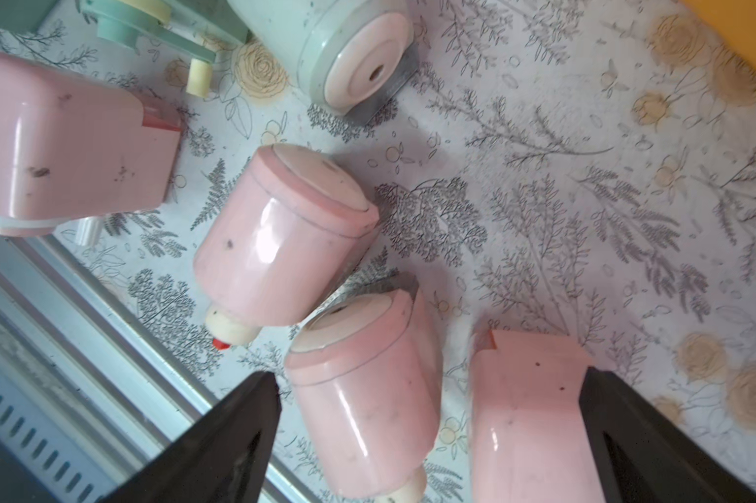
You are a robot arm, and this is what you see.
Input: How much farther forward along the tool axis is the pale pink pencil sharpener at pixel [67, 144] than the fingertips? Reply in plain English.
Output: 8.6 cm along the approach axis.
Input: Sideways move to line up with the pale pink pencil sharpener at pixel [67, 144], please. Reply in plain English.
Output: 16.9 cm to the left or so.
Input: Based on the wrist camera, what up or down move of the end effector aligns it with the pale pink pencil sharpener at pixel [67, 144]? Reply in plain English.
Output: 4.3 cm up in the tool frame.
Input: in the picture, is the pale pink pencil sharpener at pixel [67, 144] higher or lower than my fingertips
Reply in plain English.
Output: The pale pink pencil sharpener at pixel [67, 144] is higher in the picture.
